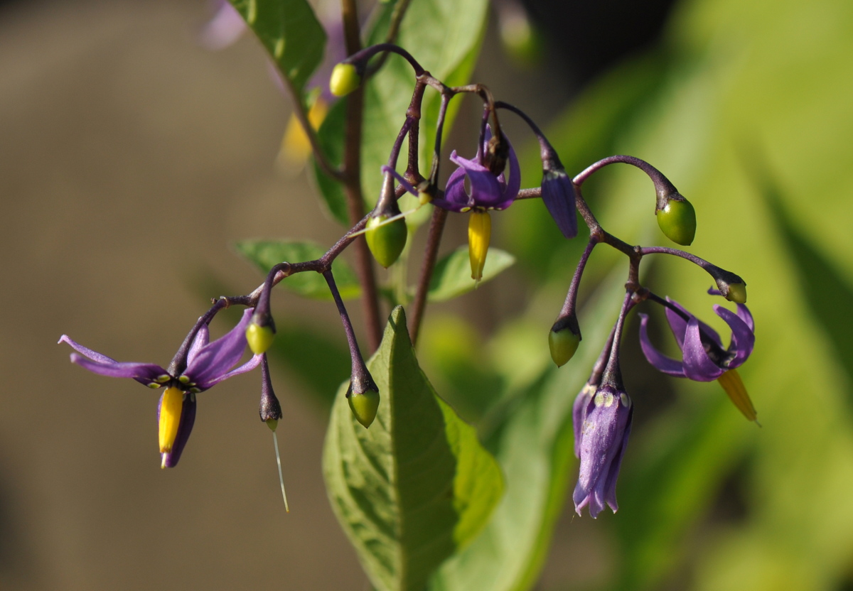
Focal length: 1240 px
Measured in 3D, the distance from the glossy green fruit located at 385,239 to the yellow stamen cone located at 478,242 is 0.9 centimeters.
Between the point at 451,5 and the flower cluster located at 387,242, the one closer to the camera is the flower cluster located at 387,242.
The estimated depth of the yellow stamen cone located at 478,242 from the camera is 10.1 centimeters.
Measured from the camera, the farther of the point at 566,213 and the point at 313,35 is the point at 313,35.
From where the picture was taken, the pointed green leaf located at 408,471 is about 11.5 centimeters away.
